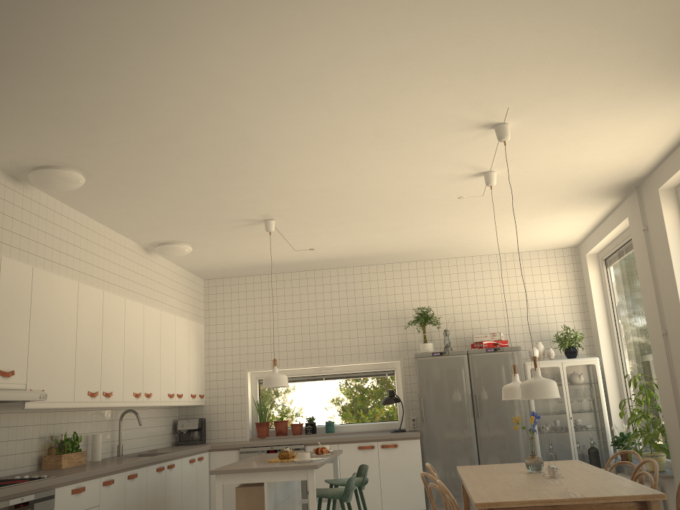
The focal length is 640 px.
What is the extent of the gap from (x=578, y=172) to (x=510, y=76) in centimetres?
185

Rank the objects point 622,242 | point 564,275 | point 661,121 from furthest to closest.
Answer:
point 564,275 → point 622,242 → point 661,121

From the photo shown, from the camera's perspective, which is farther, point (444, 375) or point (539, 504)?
point (444, 375)

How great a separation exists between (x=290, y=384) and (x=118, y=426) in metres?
2.20

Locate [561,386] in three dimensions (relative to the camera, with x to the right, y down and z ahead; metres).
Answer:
(2.35, 1.40, 6.74)

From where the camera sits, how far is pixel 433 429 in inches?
266

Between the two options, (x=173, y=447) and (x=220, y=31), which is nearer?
(x=220, y=31)

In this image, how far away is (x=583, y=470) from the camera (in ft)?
13.3

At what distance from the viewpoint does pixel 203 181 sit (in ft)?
15.2

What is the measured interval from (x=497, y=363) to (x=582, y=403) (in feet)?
3.14

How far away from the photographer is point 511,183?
5.09 m

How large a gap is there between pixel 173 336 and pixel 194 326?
688 mm

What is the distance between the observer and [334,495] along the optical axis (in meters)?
4.65

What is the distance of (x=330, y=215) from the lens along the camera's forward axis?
18.5 ft

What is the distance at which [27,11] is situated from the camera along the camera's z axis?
260 cm

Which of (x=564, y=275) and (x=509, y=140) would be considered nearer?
(x=509, y=140)

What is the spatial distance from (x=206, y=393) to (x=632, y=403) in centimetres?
477

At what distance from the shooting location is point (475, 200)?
17.9ft

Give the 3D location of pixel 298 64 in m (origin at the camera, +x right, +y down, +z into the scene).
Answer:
(-0.20, -0.94, 3.12)

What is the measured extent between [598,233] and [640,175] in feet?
5.43

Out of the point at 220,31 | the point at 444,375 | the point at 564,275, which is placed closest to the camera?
the point at 220,31

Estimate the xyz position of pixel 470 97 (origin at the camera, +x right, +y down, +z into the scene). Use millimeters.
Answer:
(739, -891, 3573)

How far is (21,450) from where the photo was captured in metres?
4.67
